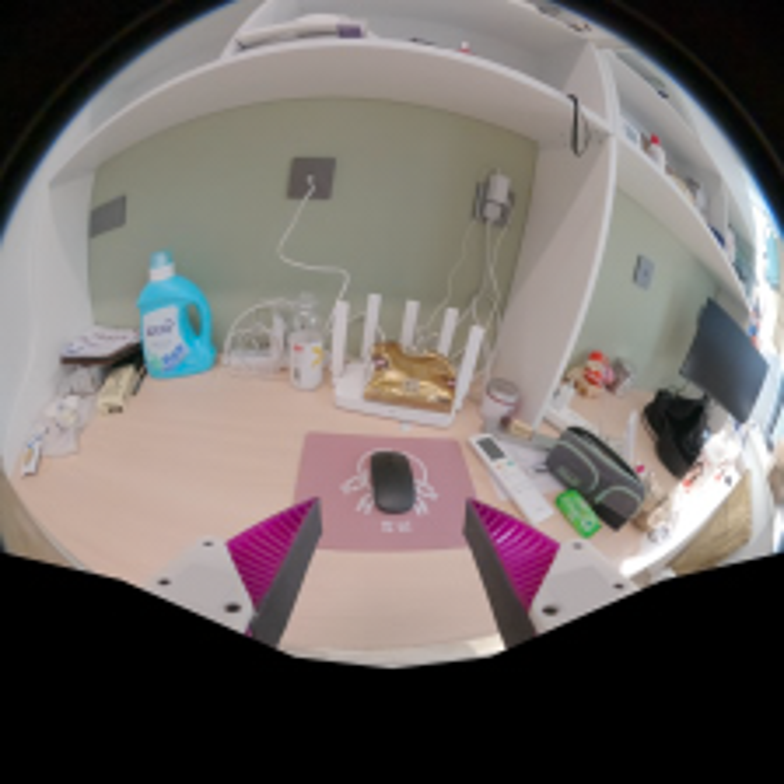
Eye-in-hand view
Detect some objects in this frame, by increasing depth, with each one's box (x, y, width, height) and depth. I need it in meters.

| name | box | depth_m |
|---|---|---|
| green packet | [556, 490, 46, 49] | 0.399 |
| black computer mouse | [371, 452, 45, 62] | 0.428 |
| white remote control | [469, 434, 87, 91] | 0.432 |
| pink mouse pad | [294, 434, 182, 119] | 0.441 |
| blue detergent bottle | [136, 252, 81, 126] | 0.507 |
| gold foil package | [364, 340, 91, 73] | 0.528 |
| white plastic bottle | [290, 294, 32, 94] | 0.533 |
| glass jar | [480, 378, 38, 52] | 0.554 |
| white wifi router | [332, 294, 151, 133] | 0.581 |

